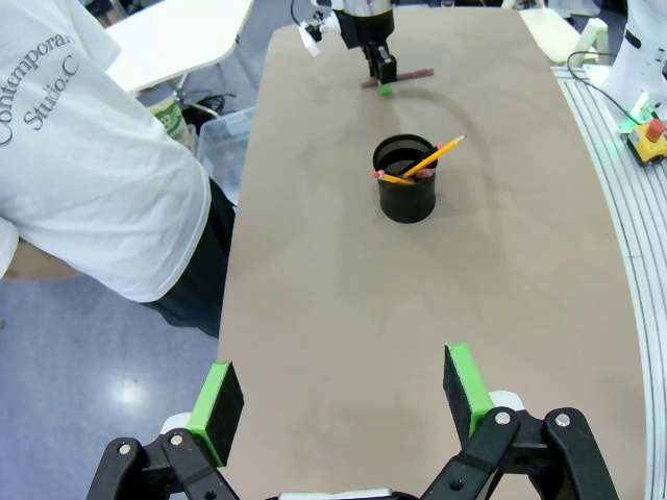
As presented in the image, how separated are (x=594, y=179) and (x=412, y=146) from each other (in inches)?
12.36

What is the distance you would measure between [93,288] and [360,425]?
194.9 cm

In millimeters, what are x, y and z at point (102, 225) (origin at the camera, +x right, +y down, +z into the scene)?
(-376, -53, 535)

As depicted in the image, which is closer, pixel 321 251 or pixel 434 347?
pixel 434 347

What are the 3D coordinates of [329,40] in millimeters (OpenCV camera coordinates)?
(-9, -486, 746)

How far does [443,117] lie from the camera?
23.52 inches

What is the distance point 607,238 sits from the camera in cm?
45.8

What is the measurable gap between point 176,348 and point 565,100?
65.73 inches

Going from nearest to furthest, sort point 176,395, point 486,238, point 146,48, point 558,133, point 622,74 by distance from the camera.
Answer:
point 486,238 → point 558,133 → point 622,74 → point 146,48 → point 176,395

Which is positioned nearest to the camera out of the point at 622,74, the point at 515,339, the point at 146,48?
the point at 515,339

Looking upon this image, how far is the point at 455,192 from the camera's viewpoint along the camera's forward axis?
1.768 ft

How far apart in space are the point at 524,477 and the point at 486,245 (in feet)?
1.037

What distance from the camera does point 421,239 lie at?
1.712ft

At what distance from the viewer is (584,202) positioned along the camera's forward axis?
48.7 cm

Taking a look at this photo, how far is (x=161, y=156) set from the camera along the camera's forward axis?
60.9 cm

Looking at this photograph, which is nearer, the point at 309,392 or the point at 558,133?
the point at 309,392

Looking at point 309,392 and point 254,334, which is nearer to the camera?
point 309,392

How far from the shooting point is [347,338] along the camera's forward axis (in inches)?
19.26

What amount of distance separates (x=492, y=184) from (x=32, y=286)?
267.8 centimetres

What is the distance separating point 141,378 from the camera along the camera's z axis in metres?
1.552

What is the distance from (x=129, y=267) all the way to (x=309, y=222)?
1.136ft

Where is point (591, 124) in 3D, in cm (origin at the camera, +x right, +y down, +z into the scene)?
(58.0, -30.2, 67.6)

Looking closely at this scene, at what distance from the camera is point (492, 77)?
0.614 m
